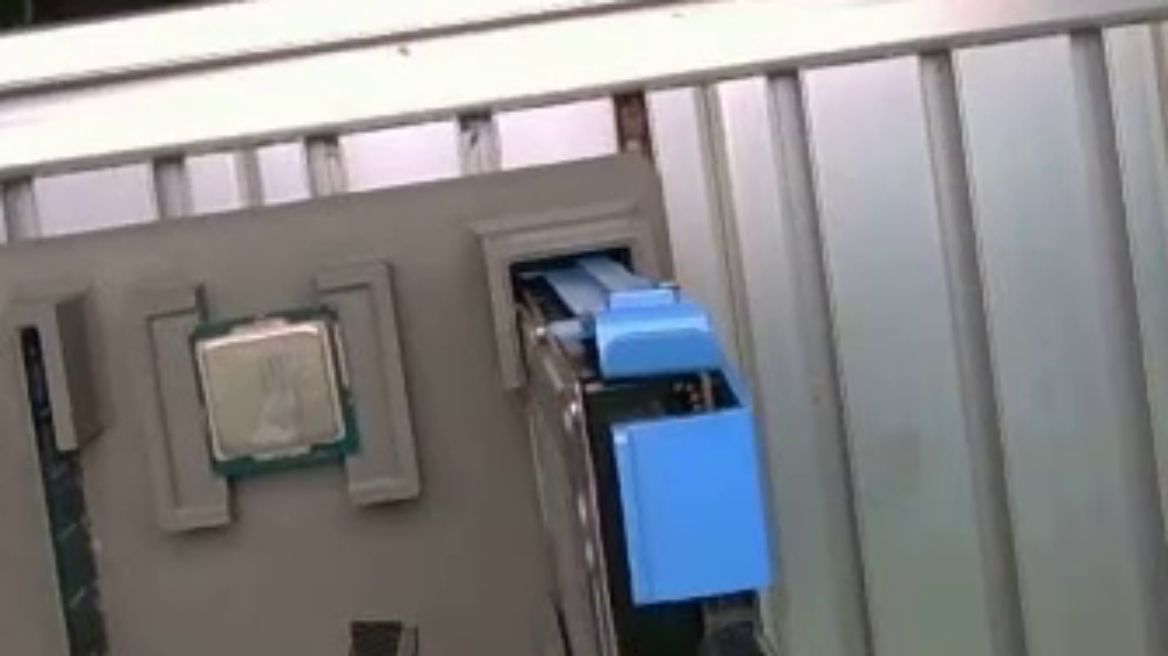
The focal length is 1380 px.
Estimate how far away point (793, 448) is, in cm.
35.7
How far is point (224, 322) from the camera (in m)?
0.337
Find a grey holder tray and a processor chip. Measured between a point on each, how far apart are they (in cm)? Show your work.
Grey holder tray: at (402, 556), depth ~ 34.9 cm
Processor chip: at (273, 389), depth ~ 33.6 cm
Difference in the image plane ~ 5.4 cm
Depth difference = 34.9 - 33.6 = 1.3 cm
Straight-line distance = sqrt(difference in the image plane**2 + depth difference**2) = sqrt(5.4**2 + 1.3**2) = 5.6 cm
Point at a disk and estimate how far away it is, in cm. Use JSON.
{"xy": [660, 469], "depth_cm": 19.7}
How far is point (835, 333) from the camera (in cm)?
35.6
